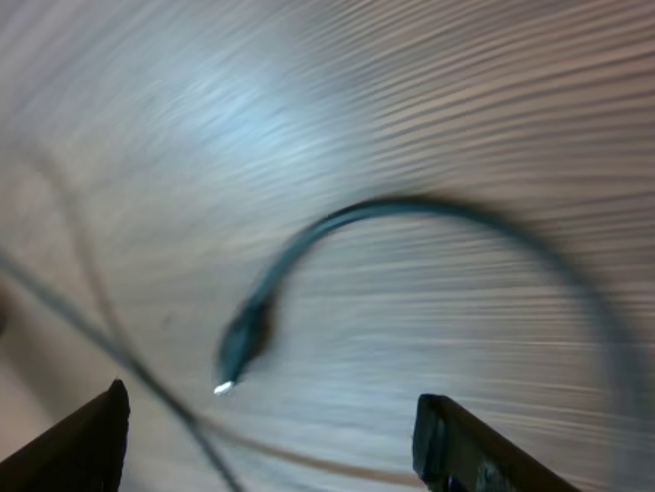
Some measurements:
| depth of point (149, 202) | 22 cm. |
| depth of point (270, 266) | 20 cm. |
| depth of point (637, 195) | 13 cm. |
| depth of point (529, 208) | 14 cm. |
